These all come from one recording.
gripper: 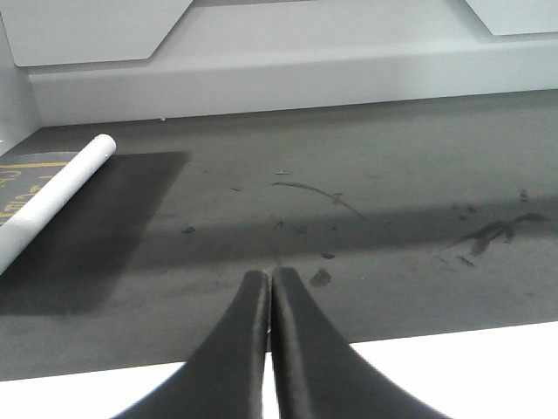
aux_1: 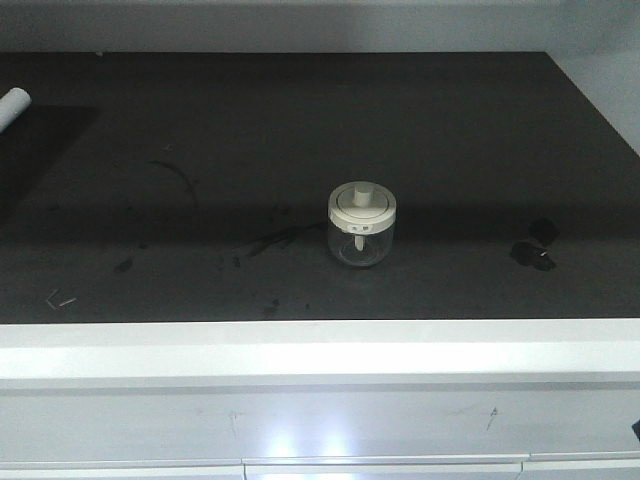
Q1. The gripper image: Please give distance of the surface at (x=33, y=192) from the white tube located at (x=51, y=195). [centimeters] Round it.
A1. 11

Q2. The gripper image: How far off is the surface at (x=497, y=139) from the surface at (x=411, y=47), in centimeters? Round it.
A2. 34

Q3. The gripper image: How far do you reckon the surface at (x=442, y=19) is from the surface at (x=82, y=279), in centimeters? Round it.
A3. 88

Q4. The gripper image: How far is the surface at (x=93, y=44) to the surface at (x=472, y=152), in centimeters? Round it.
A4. 74

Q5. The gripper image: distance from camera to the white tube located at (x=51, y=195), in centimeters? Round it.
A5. 52

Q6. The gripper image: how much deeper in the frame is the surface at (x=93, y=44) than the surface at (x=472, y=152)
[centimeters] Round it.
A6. 22

